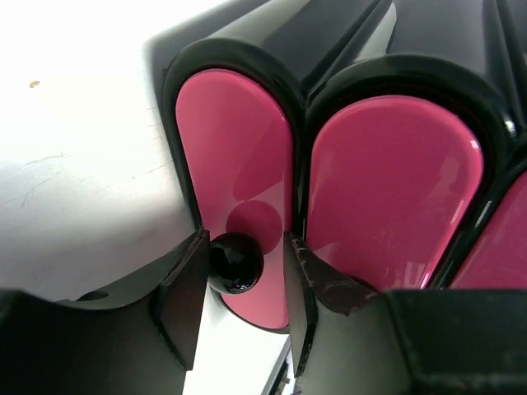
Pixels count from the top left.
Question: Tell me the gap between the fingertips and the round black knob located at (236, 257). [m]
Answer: 0.011 metres

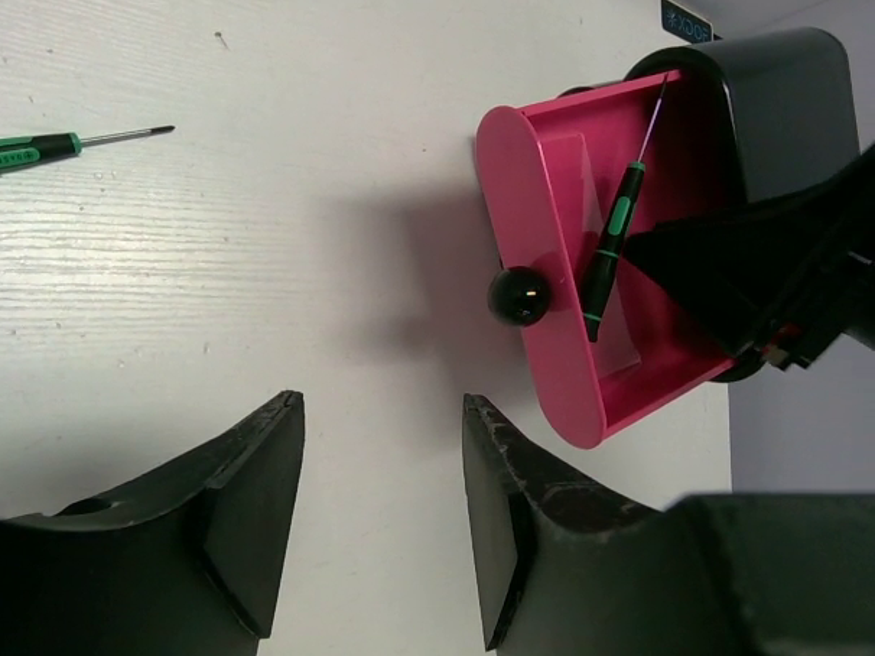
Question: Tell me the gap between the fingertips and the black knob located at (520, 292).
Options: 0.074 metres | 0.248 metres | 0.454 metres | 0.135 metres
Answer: 0.135 metres

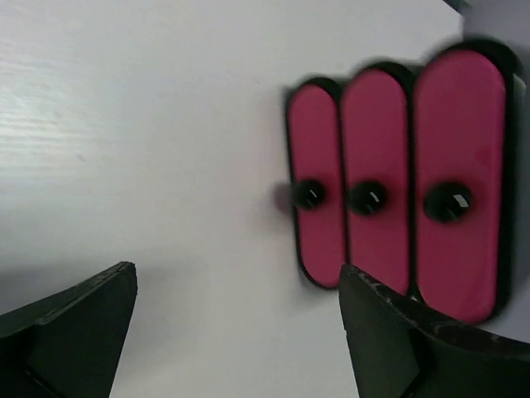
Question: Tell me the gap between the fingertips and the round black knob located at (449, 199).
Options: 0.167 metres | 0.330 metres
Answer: 0.167 metres

